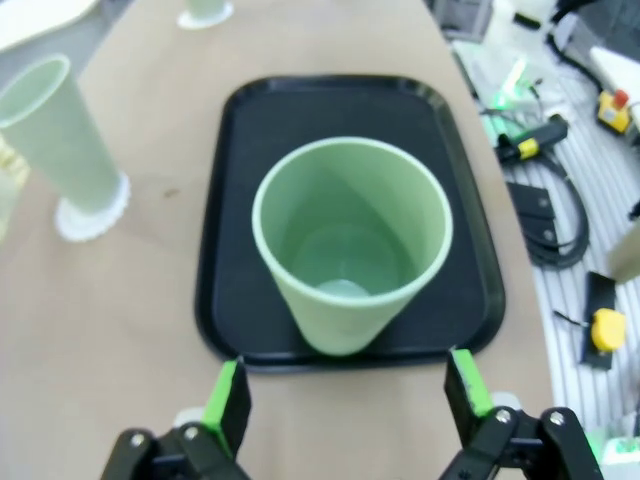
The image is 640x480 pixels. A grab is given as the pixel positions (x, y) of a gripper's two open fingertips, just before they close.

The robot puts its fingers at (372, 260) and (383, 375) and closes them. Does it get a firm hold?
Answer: Yes

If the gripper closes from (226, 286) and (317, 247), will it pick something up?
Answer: Yes

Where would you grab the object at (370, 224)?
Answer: [[344, 291], [356, 350]]

